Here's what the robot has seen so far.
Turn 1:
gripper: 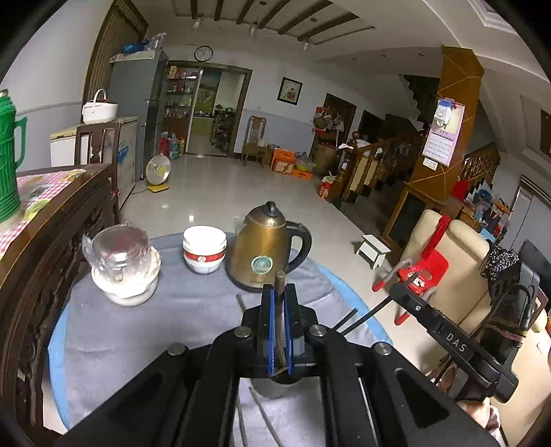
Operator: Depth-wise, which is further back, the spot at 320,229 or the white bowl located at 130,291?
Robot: spot at 320,229
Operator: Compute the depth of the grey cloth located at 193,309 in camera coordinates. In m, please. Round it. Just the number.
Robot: 0.5
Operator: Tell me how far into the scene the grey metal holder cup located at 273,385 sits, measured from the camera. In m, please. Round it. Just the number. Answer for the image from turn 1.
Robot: 0.3
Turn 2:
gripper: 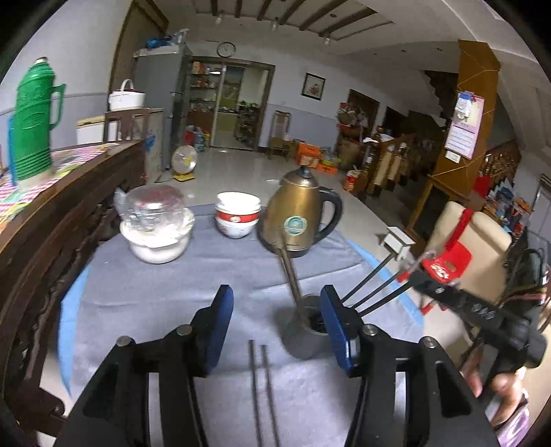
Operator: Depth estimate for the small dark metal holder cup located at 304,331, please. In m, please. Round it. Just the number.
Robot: 0.3
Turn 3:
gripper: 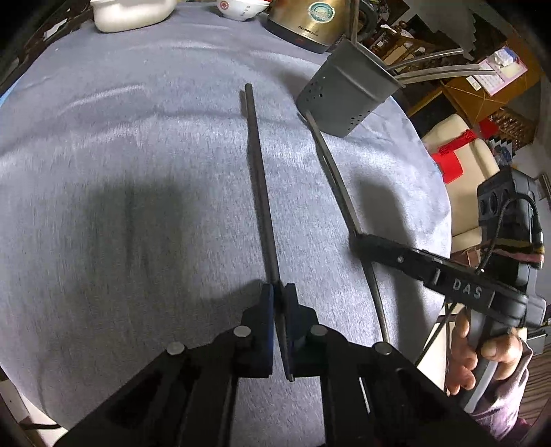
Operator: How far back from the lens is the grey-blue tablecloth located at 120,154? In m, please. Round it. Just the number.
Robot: 0.1
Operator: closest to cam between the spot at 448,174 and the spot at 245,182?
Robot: spot at 245,182
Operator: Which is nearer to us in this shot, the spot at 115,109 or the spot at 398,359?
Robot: spot at 398,359
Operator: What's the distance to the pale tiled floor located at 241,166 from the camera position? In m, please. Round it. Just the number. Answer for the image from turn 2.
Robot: 3.3
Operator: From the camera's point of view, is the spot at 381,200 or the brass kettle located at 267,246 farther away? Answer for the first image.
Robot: spot at 381,200
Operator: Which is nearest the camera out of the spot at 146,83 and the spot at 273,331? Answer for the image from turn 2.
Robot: spot at 273,331
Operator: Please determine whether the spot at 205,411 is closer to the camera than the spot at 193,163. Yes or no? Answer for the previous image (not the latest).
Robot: yes
